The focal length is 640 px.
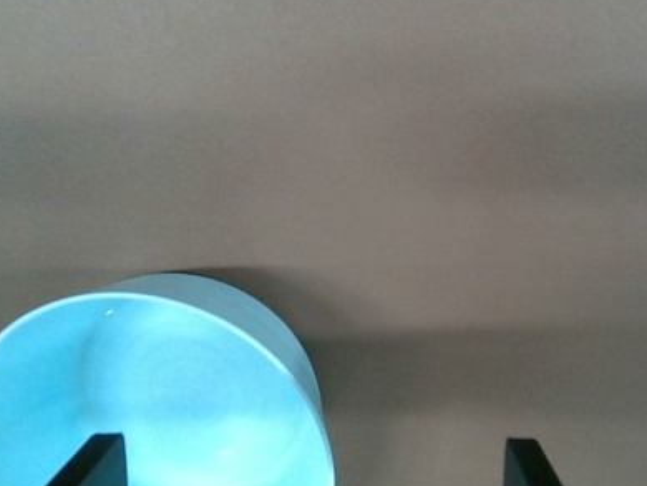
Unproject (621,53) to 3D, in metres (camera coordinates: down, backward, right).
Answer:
(-0.057, -0.187, 0.090)

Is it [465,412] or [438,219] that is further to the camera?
[465,412]

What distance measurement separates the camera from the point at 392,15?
0.192m

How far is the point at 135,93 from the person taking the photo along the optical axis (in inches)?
8.31

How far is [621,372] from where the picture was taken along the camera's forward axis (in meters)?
0.221

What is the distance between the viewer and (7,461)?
0.223 metres

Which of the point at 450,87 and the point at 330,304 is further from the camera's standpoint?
the point at 330,304

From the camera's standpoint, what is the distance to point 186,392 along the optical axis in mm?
243

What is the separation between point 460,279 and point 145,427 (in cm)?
13.1

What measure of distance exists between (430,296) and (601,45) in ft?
0.319

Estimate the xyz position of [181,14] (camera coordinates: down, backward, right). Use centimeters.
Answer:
(-7.2, -20.1, -4.4)

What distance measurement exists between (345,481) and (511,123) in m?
0.149

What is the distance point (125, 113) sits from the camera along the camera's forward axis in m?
0.214

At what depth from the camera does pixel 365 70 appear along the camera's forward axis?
19.9 cm

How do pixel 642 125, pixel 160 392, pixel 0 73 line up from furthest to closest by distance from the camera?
pixel 160 392 > pixel 0 73 > pixel 642 125

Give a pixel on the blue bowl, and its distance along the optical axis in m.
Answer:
[153, 455], 0.253 m

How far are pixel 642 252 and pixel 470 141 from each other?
0.069 metres

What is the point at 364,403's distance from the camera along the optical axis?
23.8 centimetres
